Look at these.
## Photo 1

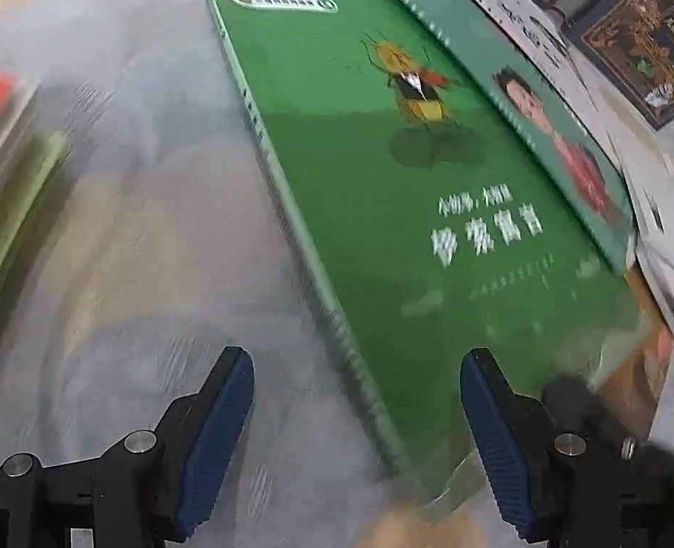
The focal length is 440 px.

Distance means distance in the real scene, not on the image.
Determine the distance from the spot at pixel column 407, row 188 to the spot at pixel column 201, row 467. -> 12.2 cm
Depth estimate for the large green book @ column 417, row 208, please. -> 16.1 cm
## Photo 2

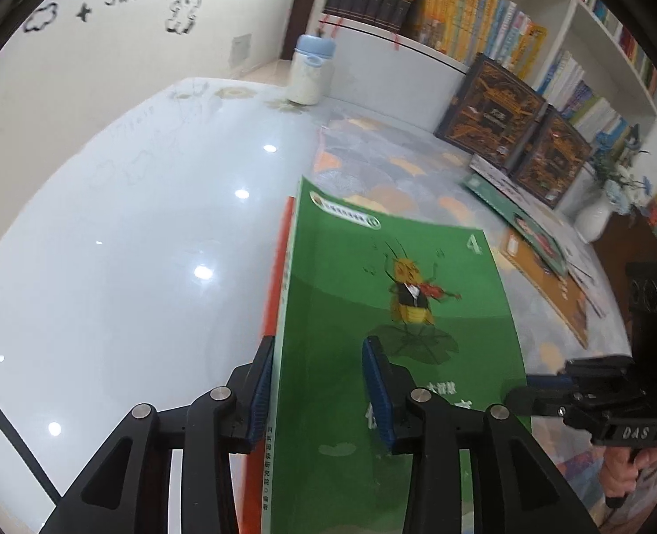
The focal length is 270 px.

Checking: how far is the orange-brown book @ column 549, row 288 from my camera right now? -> 29.9 cm
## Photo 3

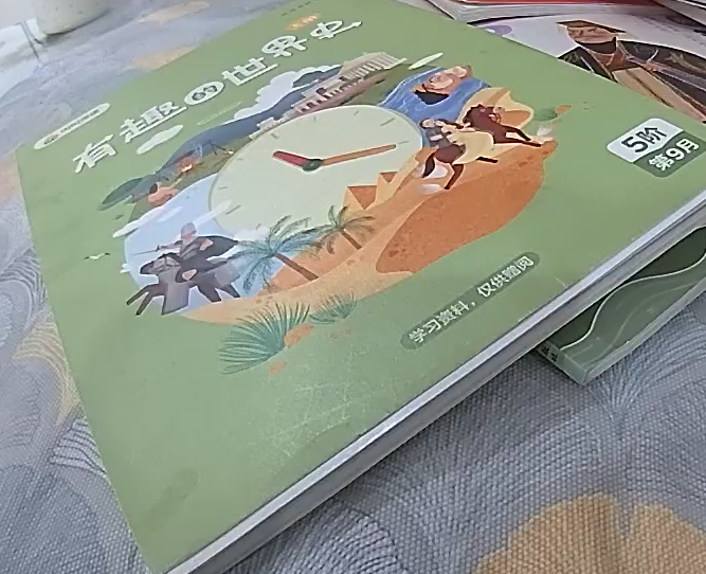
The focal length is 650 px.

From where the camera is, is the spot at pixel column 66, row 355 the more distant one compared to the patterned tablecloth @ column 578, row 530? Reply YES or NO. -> YES
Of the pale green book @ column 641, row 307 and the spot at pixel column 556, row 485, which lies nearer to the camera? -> The spot at pixel column 556, row 485
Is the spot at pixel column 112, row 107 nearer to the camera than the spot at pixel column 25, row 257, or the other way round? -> The spot at pixel column 25, row 257
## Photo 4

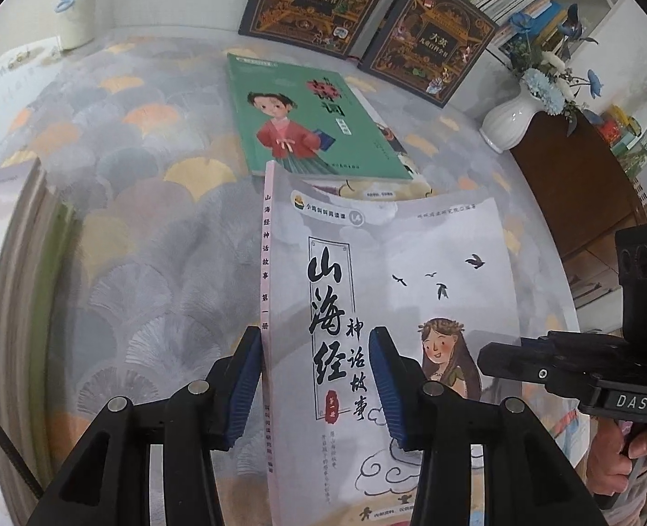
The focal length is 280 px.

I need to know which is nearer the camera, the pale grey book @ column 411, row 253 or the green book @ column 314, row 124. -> The pale grey book
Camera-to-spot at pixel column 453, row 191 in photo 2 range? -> 35.9 cm
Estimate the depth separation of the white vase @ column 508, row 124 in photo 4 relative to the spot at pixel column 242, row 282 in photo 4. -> 27.2 cm
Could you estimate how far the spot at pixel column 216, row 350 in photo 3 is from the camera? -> 14.1 cm
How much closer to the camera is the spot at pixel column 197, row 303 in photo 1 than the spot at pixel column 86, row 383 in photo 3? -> 2.2 cm
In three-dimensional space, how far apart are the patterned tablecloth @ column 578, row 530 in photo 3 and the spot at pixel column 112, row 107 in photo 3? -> 24.3 cm
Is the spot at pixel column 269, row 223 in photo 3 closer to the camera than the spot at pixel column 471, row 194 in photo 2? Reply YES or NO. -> YES
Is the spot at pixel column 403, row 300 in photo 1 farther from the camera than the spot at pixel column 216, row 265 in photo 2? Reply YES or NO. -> NO
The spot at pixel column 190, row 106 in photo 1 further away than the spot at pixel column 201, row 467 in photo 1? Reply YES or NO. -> YES
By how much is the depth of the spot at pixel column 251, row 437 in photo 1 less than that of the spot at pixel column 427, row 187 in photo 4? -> 17.8 cm
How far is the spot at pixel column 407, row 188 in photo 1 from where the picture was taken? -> 16.2 cm
